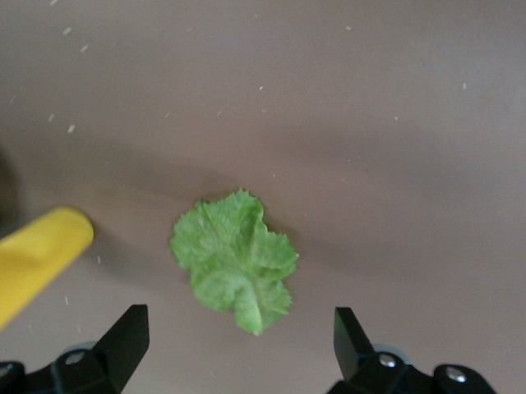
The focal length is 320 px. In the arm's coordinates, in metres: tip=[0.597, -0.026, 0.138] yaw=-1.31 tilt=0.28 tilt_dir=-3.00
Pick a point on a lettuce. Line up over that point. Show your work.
Lettuce: at (238, 262)
Going straight down, the gripper lands at: (256, 206)
Error right in the image: about -0.019 m
Error up in the image: about -0.059 m
Image right, in the arm's axes = (cos(yaw), sin(yaw)) = (cos(-1.31), sin(-1.31)) = (0.258, -0.966)
Image up, in the arm's axes = (-sin(yaw), cos(yaw)) = (0.966, 0.258)
Move = error right * image right + error up * image up = -0.019 * (0.258, -0.966) + (-0.059) * (0.966, 0.258) = (-0.062, 0.003) m
Target = tip + move = (0.597, -0.026) + (-0.062, 0.003) = (0.535, -0.023) m
Distance to move = sqrt((-0.062)^2 + 0.003^2) = 0.062 m
Lined up before moving (within 0.02 m)? 0.062 >= 0.02, so no
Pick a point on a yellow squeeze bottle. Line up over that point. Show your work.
Yellow squeeze bottle: at (39, 250)
Going straight down, the gripper lands at: (256, 206)
Error right in the image: about -0.167 m
Error up in the image: about -0.011 m
Image right, in the arm's axes = (cos(yaw), sin(yaw)) = (cos(-1.31), sin(-1.31)) = (0.258, -0.966)
Image up, in the arm's axes = (-sin(yaw), cos(yaw)) = (0.966, 0.258)
Move = error right * image right + error up * image up = -0.167 * (0.258, -0.966) + (-0.011) * (0.966, 0.258) = (-0.054, 0.158) m
Target = tip + move = (0.597, -0.026) + (-0.054, 0.158) = (0.543, 0.132) m
Distance to move = sqrt((-0.054)^2 + 0.158^2) = 0.167 m
Lined up before moving (within 0.02 m)? 0.167 >= 0.02, so no
